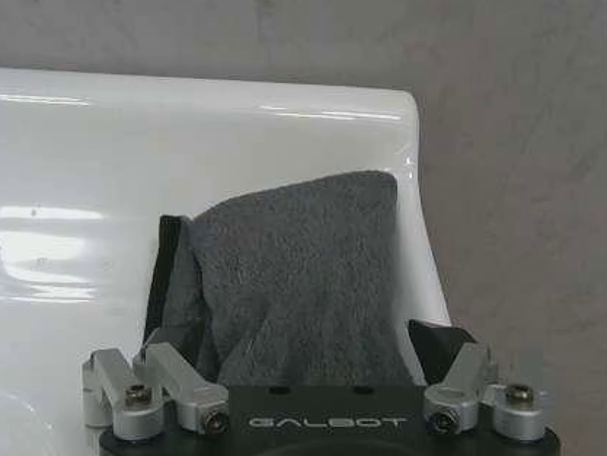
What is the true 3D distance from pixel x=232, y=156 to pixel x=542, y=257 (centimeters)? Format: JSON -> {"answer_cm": 25.3}
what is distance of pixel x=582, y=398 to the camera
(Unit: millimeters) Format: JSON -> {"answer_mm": 591}
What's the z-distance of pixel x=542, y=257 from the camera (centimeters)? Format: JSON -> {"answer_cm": 40.9}
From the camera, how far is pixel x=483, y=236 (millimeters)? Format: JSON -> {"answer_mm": 386}
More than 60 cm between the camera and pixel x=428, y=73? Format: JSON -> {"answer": false}
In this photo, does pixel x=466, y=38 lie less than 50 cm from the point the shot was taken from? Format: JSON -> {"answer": true}
